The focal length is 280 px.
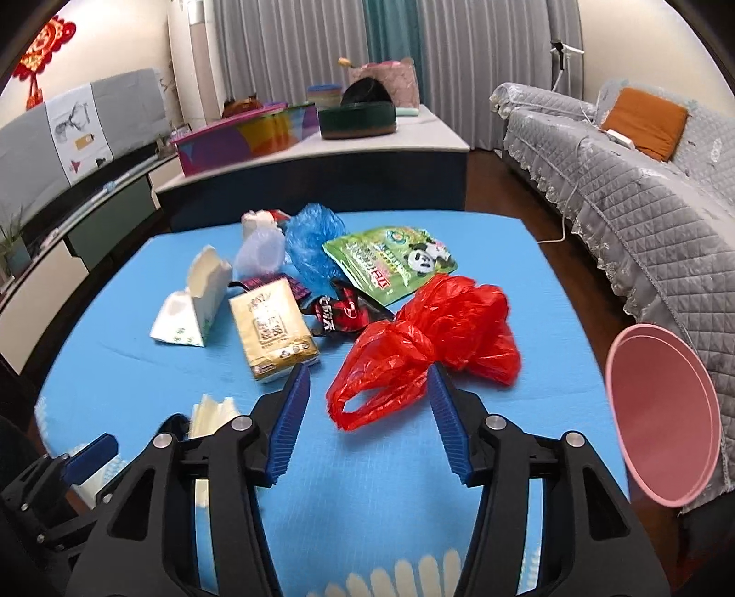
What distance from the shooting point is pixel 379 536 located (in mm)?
123

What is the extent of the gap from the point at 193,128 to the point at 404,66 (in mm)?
1569

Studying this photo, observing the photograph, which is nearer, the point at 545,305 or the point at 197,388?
the point at 197,388

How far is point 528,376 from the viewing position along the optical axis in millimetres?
192

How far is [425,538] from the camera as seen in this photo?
0.119 m

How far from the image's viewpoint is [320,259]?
283 millimetres

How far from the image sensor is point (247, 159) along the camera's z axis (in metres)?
0.411

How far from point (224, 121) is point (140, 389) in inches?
16.21

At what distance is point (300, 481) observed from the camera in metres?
0.153

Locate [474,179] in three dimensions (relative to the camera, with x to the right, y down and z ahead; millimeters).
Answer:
(592, -674, 1379)

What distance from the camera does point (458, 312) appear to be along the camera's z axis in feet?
0.561

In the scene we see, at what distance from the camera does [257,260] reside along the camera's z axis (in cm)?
26.3

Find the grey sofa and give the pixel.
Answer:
(643, 202)

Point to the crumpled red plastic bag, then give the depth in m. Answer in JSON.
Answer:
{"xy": [432, 340], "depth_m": 0.177}

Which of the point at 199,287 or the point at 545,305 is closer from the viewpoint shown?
the point at 199,287

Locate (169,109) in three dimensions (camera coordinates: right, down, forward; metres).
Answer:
(-1.403, -1.356, 1.273)

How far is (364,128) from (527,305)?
14.62 inches

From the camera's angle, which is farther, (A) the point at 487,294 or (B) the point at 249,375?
(B) the point at 249,375

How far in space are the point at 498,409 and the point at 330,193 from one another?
37.0 centimetres
